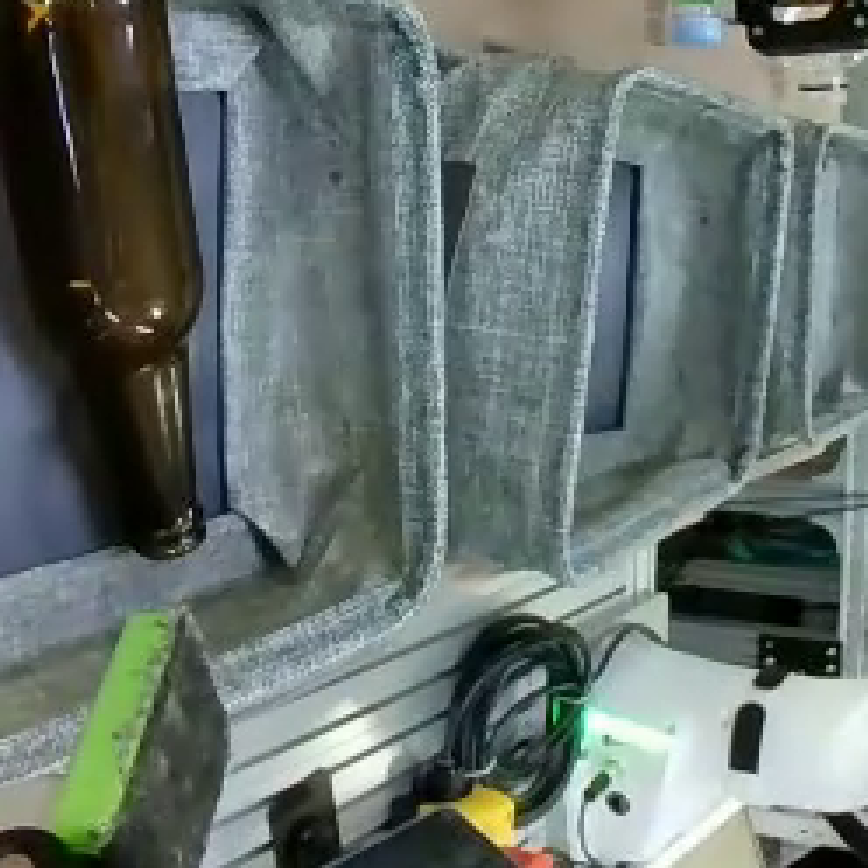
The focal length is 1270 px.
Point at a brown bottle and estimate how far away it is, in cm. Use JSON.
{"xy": [78, 75], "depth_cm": 34.1}
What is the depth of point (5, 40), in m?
0.34
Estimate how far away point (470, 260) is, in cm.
50.4
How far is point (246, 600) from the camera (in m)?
0.44
